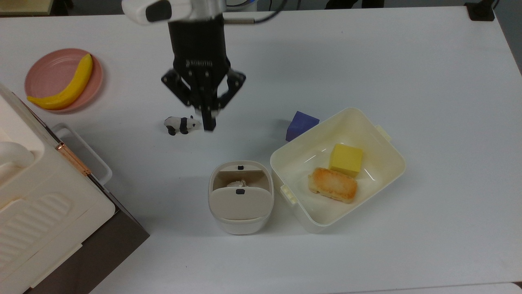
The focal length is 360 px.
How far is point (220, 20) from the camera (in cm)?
49.2
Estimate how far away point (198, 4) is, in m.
0.444
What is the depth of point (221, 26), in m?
0.497
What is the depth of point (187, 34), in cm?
47.0
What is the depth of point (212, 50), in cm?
48.9
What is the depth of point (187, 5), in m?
0.439
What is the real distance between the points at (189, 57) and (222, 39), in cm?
5.3
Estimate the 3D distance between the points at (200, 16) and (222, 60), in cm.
7.3
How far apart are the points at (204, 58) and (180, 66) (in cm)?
5.6
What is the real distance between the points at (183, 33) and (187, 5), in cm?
4.1
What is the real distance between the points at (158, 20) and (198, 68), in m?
0.101
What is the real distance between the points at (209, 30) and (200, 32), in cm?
1.2
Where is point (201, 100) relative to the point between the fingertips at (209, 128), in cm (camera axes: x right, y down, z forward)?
-0.7, -4.0, -4.1
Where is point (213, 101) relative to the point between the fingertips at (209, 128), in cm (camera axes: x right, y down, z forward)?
1.1, -3.8, -4.3
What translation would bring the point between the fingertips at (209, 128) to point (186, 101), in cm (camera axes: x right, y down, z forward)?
-3.1, -3.9, -3.5
